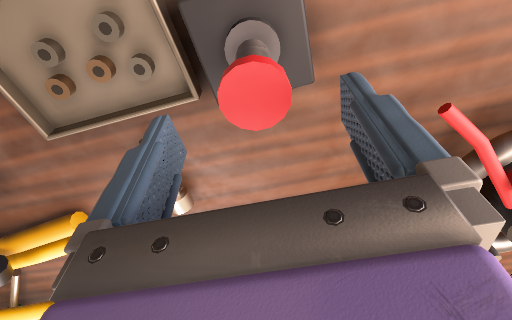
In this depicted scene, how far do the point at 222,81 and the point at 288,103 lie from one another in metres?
0.044

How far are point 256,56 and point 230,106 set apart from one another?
0.035 meters

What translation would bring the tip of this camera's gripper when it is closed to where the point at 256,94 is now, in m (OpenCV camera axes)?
(0.000, -0.017, 0.015)

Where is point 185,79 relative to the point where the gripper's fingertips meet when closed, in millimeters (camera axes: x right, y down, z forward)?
(-78, -64, 138)

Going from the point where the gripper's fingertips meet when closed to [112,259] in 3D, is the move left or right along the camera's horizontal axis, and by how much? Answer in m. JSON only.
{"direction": "left", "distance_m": 0.036}

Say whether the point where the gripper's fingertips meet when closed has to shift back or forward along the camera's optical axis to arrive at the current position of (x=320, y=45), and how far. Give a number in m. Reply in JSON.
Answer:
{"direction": "forward", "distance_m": 0.141}

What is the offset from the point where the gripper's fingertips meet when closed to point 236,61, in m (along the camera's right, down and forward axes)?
(-0.012, -0.035, 0.009)

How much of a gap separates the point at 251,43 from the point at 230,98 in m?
0.071

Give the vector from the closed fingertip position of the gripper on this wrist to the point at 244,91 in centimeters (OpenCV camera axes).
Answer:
(-0.7, -1.8, 1.3)

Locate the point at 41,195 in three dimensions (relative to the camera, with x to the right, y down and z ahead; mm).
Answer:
(-351, 58, 430)

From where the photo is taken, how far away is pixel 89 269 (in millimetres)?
66

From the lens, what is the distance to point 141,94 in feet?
1.040

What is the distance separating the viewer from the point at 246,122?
7.06 inches

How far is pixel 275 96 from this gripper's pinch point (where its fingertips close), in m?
0.026

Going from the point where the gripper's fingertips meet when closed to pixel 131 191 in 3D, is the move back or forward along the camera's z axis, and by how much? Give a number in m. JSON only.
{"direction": "back", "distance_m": 0.049}

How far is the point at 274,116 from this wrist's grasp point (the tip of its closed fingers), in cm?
2.8

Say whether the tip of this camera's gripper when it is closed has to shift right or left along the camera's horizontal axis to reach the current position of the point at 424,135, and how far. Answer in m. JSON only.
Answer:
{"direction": "right", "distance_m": 0.056}

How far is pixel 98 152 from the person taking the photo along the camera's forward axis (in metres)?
0.378

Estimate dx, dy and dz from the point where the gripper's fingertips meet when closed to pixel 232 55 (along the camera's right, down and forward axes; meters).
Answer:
(-0.022, -0.073, 0.094)

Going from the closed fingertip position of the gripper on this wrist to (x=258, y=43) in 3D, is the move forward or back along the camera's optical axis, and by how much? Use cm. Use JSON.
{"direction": "forward", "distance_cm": 6.3}
